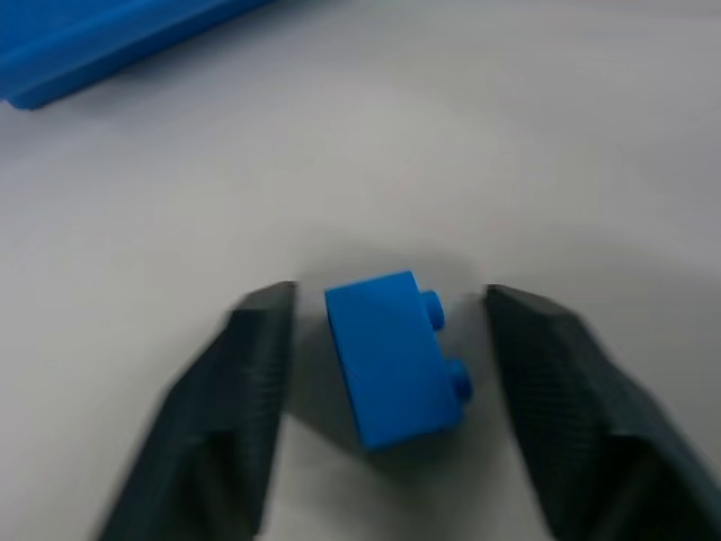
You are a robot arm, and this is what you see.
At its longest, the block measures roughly 3.2 cm.
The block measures 2.0 cm across.
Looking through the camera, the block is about 8.6 cm away.
